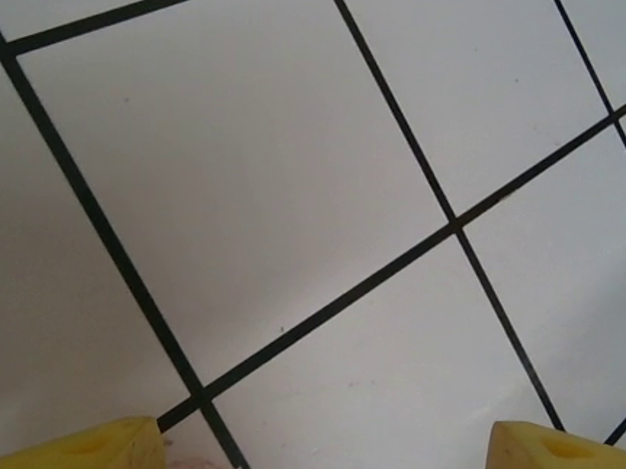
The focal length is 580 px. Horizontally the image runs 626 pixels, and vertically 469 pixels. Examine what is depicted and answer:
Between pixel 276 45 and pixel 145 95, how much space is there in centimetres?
4.4

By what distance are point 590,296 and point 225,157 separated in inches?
5.80

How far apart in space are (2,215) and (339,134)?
0.096 metres

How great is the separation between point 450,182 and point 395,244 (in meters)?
0.032

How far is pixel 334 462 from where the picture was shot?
0.162 metres

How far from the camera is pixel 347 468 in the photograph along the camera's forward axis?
0.164 meters

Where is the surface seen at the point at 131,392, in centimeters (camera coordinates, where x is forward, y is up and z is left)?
(14.2, -3.9, 4.5)

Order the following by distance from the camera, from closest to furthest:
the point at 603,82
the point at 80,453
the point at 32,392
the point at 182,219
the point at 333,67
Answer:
the point at 80,453
the point at 32,392
the point at 182,219
the point at 333,67
the point at 603,82

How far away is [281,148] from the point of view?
0.170m

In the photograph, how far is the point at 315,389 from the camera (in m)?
0.163

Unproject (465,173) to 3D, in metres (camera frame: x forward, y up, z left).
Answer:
(0.199, 0.021, -0.053)

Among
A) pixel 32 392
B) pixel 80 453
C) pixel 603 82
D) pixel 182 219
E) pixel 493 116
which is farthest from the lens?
pixel 603 82

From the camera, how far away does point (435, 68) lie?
200mm

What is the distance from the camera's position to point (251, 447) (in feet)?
0.502

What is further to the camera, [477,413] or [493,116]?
[493,116]

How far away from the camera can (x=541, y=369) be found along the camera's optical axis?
20.0 centimetres

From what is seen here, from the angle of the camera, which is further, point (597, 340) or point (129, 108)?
point (597, 340)

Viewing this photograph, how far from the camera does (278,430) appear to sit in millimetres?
157

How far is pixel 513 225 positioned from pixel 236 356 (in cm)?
11.1

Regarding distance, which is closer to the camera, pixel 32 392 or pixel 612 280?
pixel 32 392

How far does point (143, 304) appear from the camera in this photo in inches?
5.77

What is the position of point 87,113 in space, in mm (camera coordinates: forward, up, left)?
(148, 31, 58)

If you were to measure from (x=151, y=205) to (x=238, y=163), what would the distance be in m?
0.028
